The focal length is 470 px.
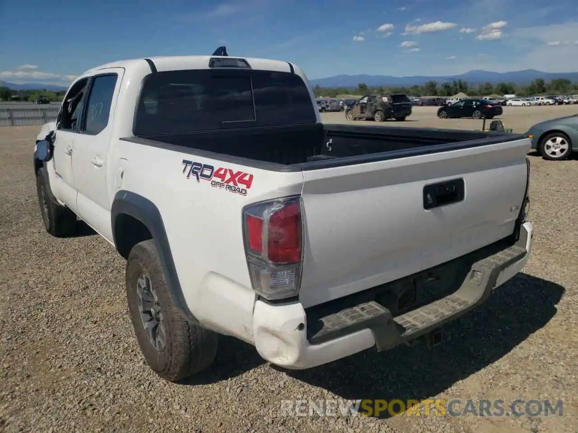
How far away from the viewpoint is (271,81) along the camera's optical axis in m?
4.30

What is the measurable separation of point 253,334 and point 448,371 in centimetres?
163

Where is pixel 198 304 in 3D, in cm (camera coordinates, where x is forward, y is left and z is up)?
(253, 49, -48)

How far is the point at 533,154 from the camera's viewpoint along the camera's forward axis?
12453 mm

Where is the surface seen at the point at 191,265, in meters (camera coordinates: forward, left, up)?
(2.52, 0.53, -0.27)

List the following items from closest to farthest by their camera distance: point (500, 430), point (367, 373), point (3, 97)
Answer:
point (500, 430)
point (367, 373)
point (3, 97)

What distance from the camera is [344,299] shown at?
2.39 metres

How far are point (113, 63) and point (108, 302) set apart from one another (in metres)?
2.12

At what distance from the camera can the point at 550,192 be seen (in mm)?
8047

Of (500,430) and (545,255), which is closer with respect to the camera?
(500,430)

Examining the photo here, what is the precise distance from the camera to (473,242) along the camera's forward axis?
2.90m

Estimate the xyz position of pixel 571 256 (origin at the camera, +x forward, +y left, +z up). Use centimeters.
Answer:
(507, -307, -43)

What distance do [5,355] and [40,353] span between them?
259 mm

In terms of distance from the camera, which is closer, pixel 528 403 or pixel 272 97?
pixel 528 403

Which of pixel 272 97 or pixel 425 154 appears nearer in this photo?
pixel 425 154

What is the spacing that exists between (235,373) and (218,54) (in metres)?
3.03

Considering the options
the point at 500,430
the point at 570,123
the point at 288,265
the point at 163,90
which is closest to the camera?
the point at 288,265

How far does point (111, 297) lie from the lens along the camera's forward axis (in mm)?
4348

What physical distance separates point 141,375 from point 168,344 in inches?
19.8

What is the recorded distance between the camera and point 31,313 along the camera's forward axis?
4066 mm

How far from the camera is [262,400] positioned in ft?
9.42

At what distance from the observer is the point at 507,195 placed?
295 centimetres

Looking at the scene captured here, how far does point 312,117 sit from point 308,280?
9.00 feet
